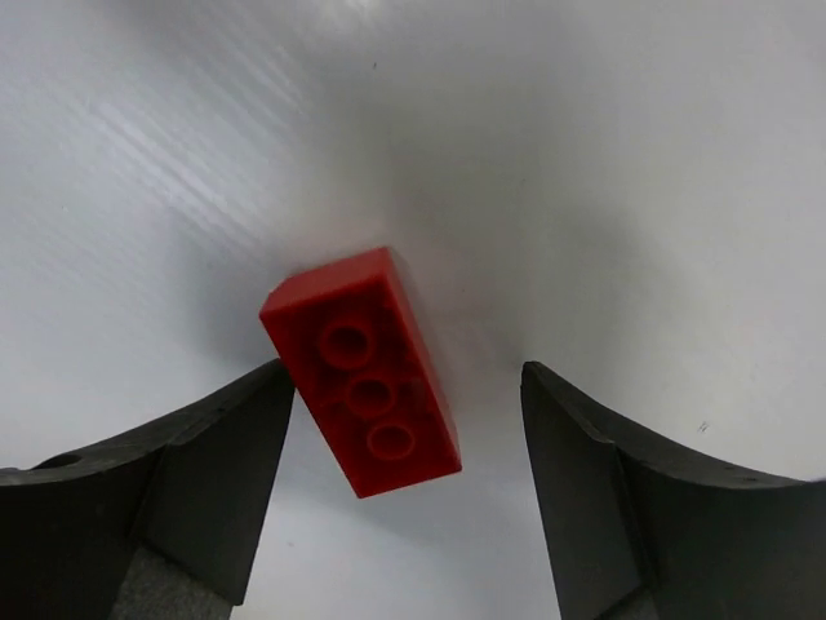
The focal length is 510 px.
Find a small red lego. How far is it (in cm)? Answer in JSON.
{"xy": [340, 323], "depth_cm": 11.5}
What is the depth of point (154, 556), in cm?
7.6
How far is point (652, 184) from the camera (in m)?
0.13
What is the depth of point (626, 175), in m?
0.13
